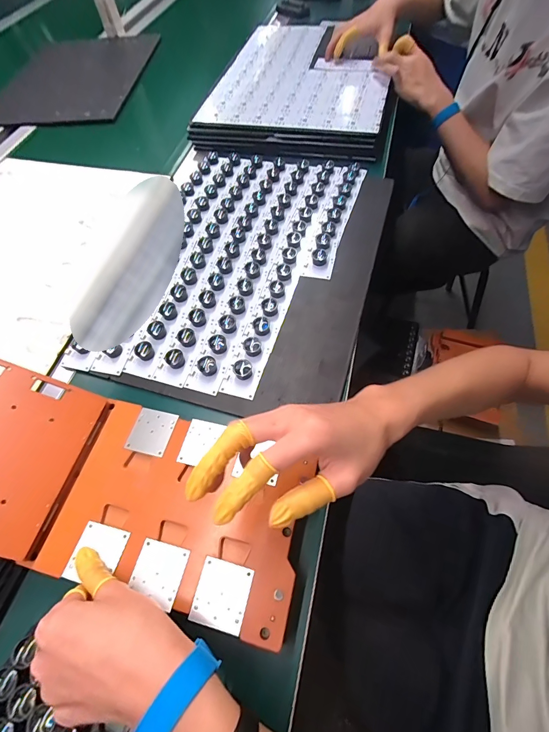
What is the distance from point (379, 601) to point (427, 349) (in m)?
0.752

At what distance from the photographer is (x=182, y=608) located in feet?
0.961

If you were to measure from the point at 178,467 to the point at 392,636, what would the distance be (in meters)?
0.323

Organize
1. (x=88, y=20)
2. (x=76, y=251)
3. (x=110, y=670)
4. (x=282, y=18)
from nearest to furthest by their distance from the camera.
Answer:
(x=110, y=670) → (x=76, y=251) → (x=282, y=18) → (x=88, y=20)

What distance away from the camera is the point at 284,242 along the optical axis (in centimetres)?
53.1

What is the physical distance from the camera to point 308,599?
1.076 feet

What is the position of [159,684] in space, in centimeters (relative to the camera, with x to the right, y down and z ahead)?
(-7.3, 20.3, 22.2)

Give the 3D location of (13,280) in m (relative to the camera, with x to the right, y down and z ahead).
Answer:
(-0.403, -0.132, 0.538)

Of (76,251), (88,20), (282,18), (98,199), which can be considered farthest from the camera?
(88,20)

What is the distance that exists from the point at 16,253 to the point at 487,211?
89.4 centimetres

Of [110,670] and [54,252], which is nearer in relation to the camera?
[110,670]

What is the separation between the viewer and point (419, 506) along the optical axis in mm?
464

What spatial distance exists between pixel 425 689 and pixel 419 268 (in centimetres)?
79.1

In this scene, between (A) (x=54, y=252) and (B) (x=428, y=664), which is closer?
(B) (x=428, y=664)

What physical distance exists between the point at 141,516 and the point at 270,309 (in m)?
0.285

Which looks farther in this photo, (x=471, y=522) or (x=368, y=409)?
(x=471, y=522)

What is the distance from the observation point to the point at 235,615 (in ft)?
0.940

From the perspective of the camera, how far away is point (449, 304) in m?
1.449

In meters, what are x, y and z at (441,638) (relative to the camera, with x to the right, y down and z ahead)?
(0.191, 0.312, 0.400)

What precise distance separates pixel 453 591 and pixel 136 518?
0.375 metres

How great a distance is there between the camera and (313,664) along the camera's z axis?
1.354ft

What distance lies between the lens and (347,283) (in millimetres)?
510

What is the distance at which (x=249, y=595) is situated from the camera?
294 millimetres
